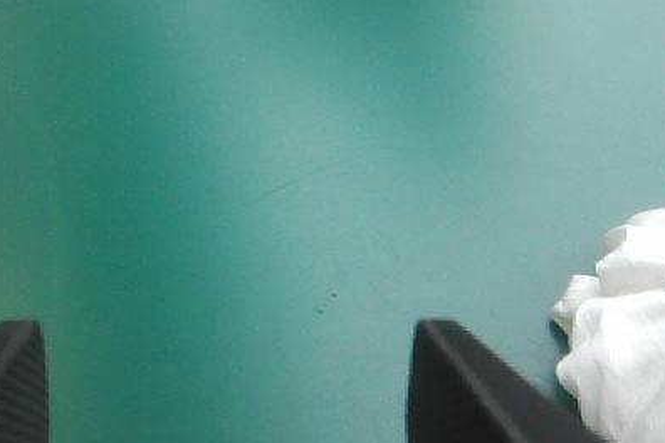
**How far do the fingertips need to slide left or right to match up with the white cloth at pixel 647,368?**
Right: 20.3 cm

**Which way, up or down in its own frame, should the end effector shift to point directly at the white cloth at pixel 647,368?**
Down

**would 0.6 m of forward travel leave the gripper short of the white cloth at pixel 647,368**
No

